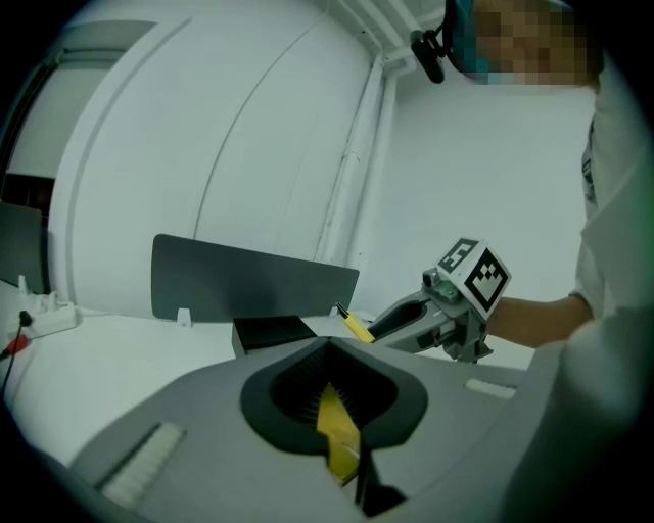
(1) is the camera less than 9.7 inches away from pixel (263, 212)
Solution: No.
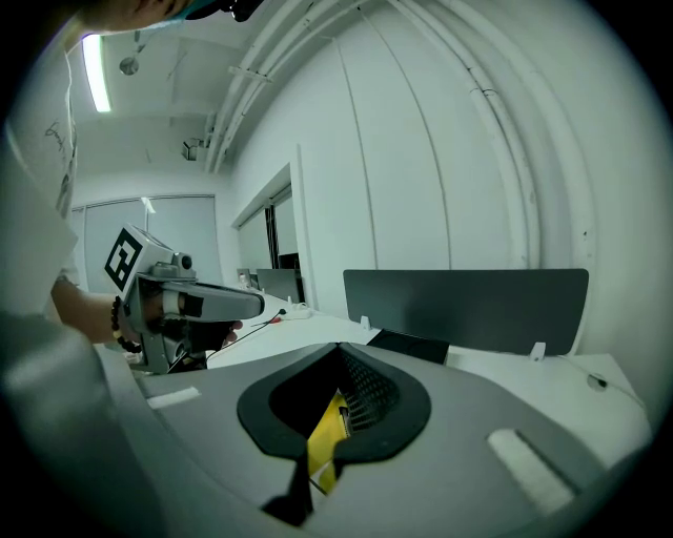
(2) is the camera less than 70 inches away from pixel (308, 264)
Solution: Yes.
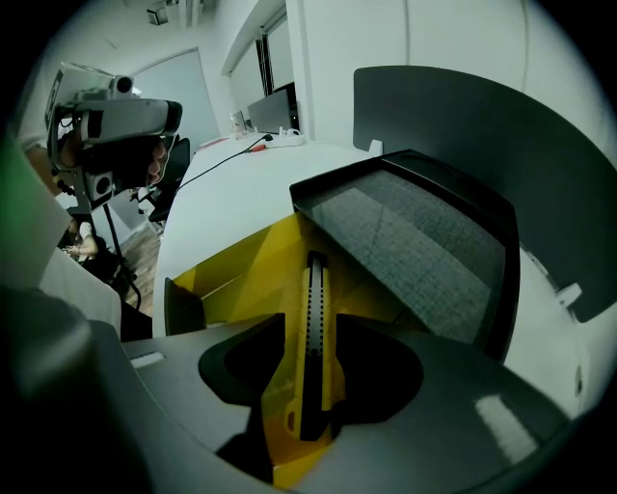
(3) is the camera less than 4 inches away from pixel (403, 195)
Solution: No.
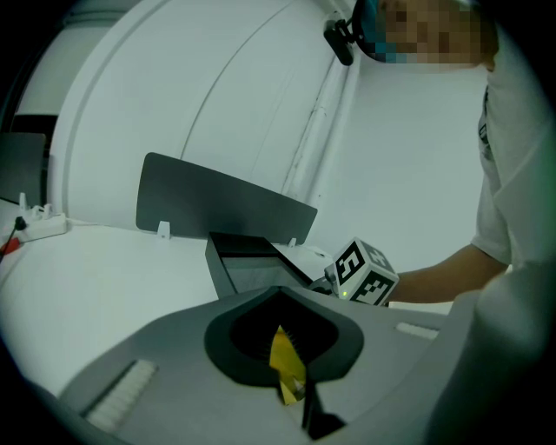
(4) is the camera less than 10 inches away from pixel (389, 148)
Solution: No.
